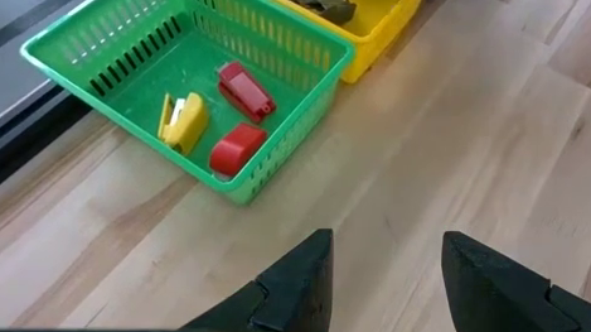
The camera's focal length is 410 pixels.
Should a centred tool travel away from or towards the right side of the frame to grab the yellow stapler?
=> Away from.
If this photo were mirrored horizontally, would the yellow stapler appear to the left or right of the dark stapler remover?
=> Right.
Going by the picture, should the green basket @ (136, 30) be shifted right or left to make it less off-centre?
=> Right.
